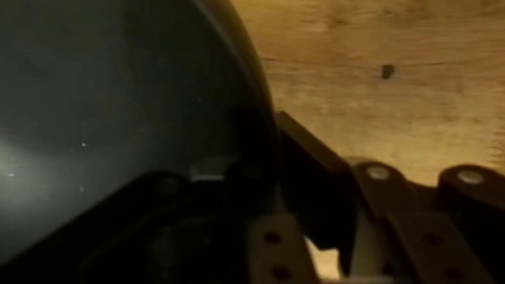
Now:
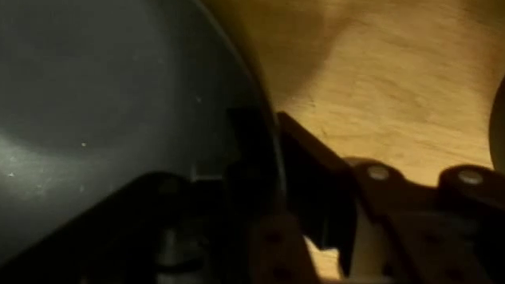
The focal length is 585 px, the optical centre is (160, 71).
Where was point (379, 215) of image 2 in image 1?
on the gripper
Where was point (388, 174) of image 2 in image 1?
on the gripper
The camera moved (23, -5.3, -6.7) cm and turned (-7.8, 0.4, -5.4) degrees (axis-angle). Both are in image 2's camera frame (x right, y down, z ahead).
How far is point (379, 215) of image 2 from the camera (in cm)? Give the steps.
Same point in image 1: it moves with the camera, so can't triangulate
Estimated depth ≈ 10.6 cm
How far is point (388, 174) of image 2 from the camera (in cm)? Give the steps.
Same point in image 1: it moves with the camera, so can't triangulate
Estimated depth ≈ 12.8 cm
